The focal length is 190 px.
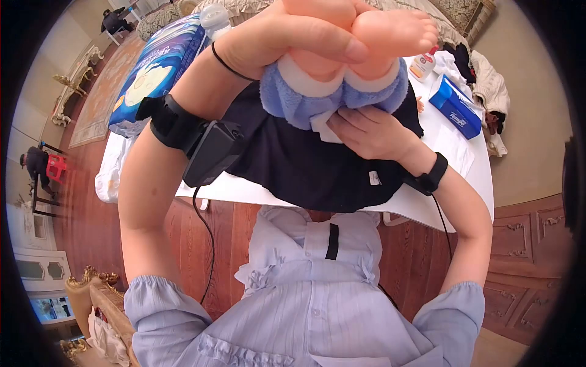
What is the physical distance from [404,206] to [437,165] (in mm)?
120

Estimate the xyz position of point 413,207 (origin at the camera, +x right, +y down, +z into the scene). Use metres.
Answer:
(0.237, 0.045, 0.311)

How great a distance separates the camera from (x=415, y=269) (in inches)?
38.20

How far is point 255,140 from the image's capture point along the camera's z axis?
336 mm

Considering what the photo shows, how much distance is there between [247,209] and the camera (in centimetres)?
107.7

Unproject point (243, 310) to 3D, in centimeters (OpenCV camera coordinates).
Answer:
(-6.3, 15.8, 18.9)

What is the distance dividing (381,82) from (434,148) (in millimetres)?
322

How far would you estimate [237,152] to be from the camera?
0.142m

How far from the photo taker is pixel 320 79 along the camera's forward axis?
0.114 meters

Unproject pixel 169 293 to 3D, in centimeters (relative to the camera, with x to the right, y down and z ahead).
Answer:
(-12.1, 10.7, 13.0)

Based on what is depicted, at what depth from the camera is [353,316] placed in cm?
20.8

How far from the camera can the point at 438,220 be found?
307mm

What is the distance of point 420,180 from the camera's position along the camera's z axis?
0.244 m

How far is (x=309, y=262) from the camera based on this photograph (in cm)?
35.6

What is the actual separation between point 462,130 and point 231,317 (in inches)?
24.54

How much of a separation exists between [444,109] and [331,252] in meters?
0.461
